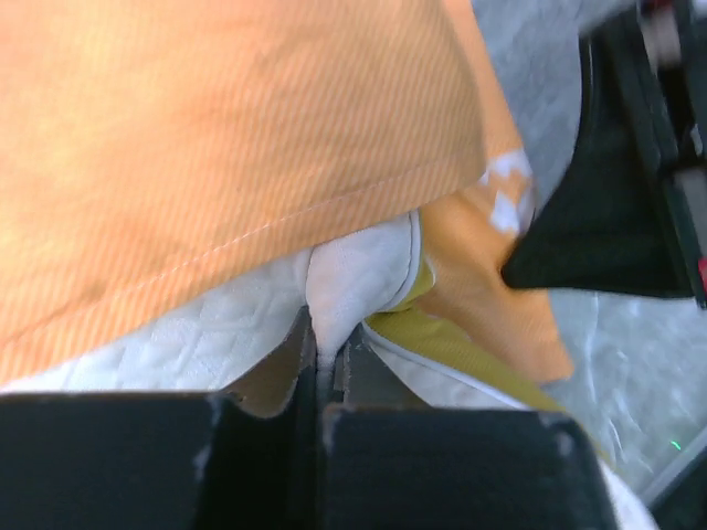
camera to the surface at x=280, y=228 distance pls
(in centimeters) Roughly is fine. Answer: 13cm
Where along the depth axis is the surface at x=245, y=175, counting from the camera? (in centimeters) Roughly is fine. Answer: 13cm
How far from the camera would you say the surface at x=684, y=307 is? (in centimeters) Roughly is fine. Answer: 29cm
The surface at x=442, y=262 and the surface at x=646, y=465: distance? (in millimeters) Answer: 234mm
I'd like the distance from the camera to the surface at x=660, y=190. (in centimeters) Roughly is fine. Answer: 14cm
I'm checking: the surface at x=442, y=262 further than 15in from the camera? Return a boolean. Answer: false
